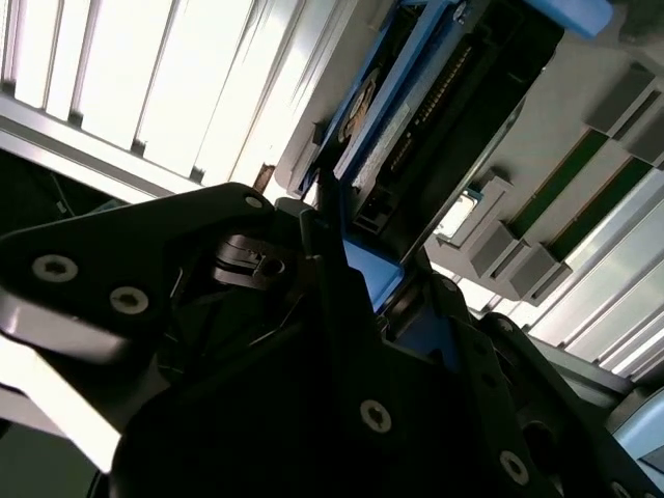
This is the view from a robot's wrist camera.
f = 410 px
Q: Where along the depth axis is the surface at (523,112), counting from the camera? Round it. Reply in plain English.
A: The distance from the camera to the surface at (523,112) is 0.24 meters.
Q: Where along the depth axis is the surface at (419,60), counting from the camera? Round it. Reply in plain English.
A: The distance from the camera to the surface at (419,60) is 0.12 meters.
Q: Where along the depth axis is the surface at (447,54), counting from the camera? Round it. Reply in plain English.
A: The distance from the camera to the surface at (447,54) is 0.11 meters.
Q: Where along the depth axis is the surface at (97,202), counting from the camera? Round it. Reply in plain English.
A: The distance from the camera to the surface at (97,202) is 1.17 meters.
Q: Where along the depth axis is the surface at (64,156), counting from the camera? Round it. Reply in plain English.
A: The distance from the camera to the surface at (64,156) is 0.26 meters.
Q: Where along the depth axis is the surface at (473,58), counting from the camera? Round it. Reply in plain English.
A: The distance from the camera to the surface at (473,58) is 0.11 meters.
